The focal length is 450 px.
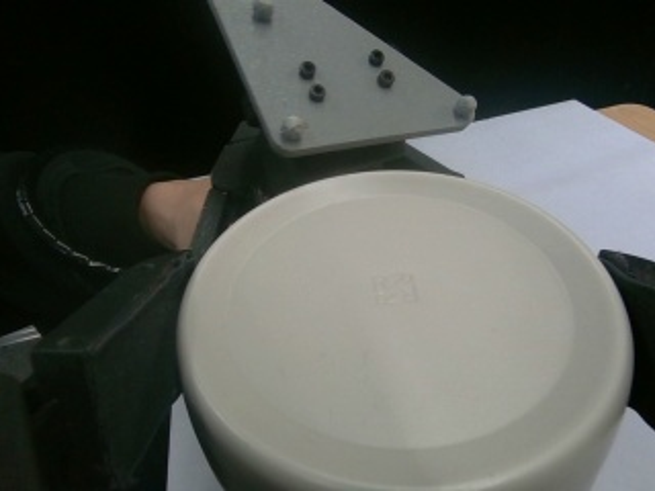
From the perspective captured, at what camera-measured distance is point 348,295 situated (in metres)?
0.08

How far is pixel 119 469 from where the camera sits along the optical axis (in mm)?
65

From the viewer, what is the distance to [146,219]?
0.26 metres

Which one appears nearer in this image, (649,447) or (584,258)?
(584,258)

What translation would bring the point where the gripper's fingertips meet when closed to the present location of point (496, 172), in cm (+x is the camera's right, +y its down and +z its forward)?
(15.8, -8.3, 33.4)

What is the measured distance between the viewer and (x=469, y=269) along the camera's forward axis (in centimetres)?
8.1

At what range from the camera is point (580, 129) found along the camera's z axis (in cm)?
48.7

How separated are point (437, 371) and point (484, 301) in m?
0.02

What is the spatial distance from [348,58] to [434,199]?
0.06 meters

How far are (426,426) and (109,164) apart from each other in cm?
27.6

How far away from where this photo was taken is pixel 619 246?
344 millimetres

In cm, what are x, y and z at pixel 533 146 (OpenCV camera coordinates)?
(22.5, -10.9, 47.4)

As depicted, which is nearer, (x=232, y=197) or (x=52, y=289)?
(x=232, y=197)

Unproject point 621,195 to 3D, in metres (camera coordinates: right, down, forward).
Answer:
(0.269, -0.046, 0.391)

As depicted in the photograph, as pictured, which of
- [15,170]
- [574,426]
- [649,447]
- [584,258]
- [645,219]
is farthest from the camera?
[645,219]

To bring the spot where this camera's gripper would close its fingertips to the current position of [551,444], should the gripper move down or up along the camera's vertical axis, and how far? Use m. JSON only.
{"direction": "down", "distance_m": 0.018}

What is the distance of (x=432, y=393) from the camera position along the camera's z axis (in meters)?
0.07

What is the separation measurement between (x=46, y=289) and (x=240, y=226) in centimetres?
24.3

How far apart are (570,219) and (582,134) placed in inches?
6.40

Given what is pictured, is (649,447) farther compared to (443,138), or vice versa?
(443,138)

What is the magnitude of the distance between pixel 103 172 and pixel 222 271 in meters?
0.23

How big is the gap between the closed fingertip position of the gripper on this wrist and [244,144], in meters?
0.09

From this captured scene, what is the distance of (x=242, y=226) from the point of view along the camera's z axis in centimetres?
9.2

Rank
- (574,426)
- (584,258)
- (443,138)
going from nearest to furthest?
(574,426) → (584,258) → (443,138)

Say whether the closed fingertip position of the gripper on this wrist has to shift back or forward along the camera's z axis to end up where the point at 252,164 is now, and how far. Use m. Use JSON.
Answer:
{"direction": "forward", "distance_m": 0.051}

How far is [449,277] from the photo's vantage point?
0.262 ft

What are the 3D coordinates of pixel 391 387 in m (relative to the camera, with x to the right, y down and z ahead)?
(0.010, 0.021, 0.066)
